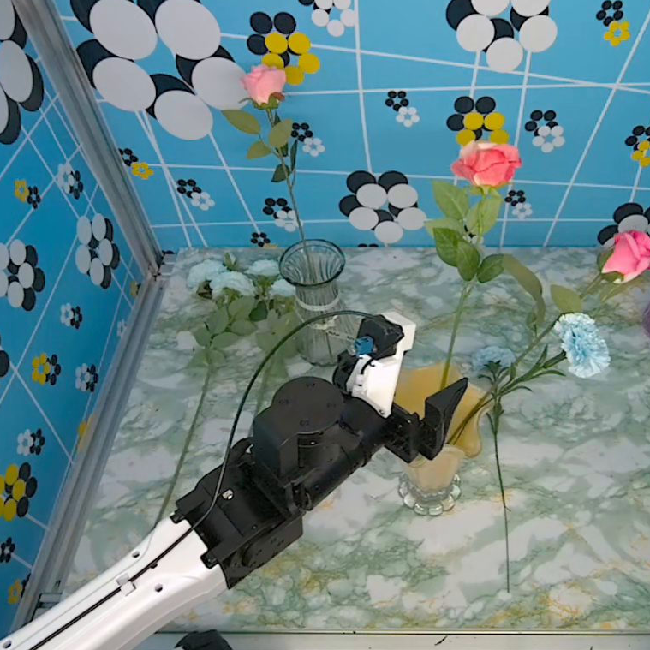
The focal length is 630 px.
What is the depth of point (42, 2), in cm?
86.4
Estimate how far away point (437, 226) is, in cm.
78.7
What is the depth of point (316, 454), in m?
0.507
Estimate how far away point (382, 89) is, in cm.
100.8
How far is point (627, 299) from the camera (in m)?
1.165
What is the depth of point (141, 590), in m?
0.461
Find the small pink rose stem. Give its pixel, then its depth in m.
(629, 257), 0.630 m
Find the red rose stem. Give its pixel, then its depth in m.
(480, 168), 0.737 m
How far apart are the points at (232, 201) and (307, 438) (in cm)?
79.2
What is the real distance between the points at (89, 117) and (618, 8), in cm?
82.2
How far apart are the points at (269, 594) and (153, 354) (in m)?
0.470
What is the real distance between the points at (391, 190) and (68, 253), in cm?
54.8
